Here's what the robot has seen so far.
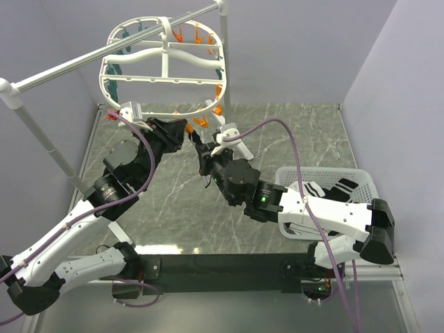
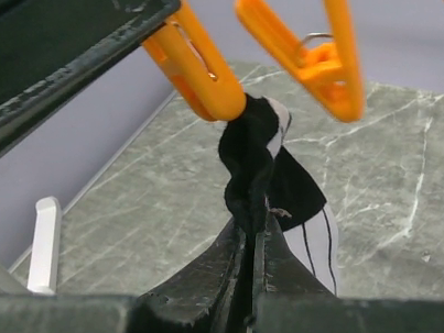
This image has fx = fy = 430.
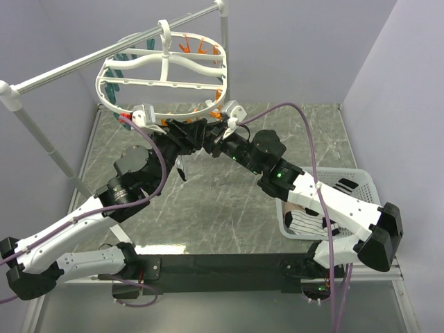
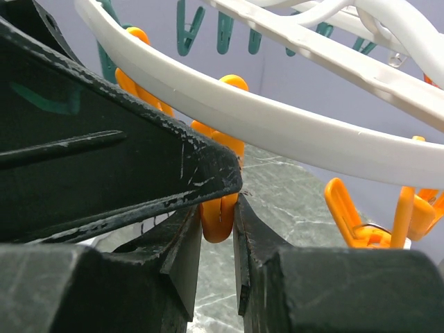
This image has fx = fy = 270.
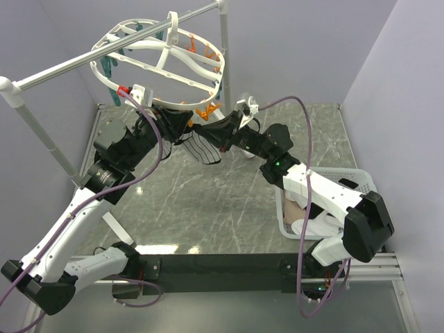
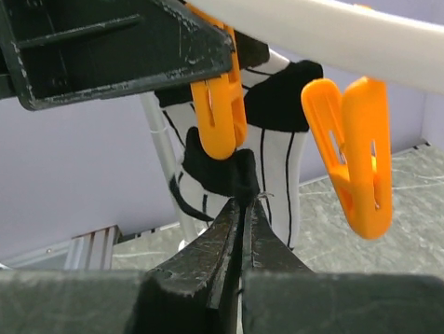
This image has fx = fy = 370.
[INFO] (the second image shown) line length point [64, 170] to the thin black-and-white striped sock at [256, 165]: 25.2 inches.
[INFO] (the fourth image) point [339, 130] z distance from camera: 3.2 inches.
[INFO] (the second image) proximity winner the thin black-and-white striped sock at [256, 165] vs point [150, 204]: The thin black-and-white striped sock at [256, 165].
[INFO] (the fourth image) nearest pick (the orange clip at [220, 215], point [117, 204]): Point [117, 204].
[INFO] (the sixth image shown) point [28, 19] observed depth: 5.6 inches.
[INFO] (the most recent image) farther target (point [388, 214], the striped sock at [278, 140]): The striped sock at [278, 140].
